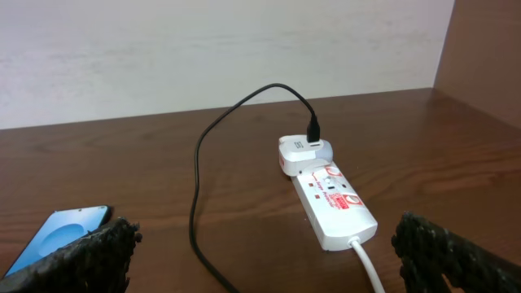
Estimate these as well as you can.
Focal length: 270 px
how far is the hand from the phone located at column 69, row 224 at the finger tips
1) 7 in
2) 13 in
3) 2 in
4) 3 in
=> 2
